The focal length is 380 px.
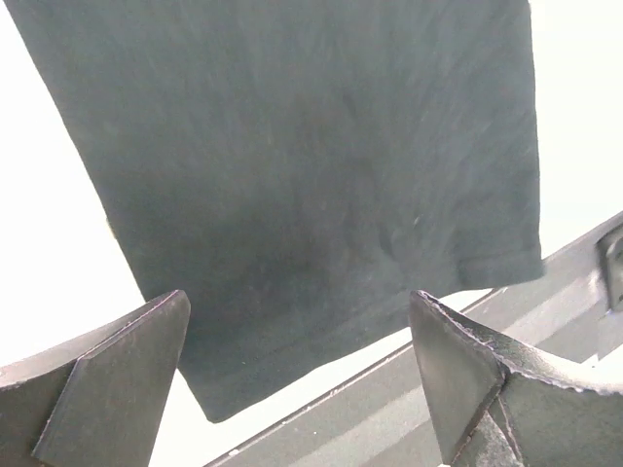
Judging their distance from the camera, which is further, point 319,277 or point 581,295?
point 581,295

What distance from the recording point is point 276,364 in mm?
212

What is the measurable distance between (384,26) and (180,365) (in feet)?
0.646

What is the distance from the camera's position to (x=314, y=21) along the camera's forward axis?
0.173 m

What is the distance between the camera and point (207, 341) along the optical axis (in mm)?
193

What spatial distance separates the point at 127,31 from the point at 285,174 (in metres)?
0.087

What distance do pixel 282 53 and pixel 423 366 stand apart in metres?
0.144

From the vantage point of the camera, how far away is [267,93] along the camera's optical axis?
6.81 inches

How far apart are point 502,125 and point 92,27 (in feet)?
0.706

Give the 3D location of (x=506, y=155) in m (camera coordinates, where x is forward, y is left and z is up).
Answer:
(0.234, -0.117, 0.051)

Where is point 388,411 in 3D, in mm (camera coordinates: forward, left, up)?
(246, -46, -114)

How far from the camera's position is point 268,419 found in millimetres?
219

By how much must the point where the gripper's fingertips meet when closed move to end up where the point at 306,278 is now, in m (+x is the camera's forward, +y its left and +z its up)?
(0.056, -0.002, 0.002)

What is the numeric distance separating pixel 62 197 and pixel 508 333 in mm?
283

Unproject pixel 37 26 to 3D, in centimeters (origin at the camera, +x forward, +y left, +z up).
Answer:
(13.7, 10.2, 7.7)

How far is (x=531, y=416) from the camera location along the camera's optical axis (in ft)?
0.217

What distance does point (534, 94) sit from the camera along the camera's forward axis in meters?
0.231

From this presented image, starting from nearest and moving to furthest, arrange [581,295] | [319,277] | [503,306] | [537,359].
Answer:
[537,359], [319,277], [503,306], [581,295]

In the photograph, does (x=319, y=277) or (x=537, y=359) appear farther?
(x=319, y=277)

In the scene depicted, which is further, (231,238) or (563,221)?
(563,221)

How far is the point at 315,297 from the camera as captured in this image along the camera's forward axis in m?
0.210

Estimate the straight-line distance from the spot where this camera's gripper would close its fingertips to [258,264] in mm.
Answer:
51

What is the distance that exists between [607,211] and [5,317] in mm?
377

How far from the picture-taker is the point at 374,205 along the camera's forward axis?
0.209 metres

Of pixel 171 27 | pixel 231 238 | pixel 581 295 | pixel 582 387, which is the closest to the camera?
pixel 582 387

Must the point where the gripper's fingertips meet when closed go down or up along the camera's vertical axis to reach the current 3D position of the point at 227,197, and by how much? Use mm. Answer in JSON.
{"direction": "up", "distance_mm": 43}

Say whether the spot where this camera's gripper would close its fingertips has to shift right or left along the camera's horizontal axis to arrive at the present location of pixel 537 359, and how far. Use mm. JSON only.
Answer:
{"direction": "right", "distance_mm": 56}
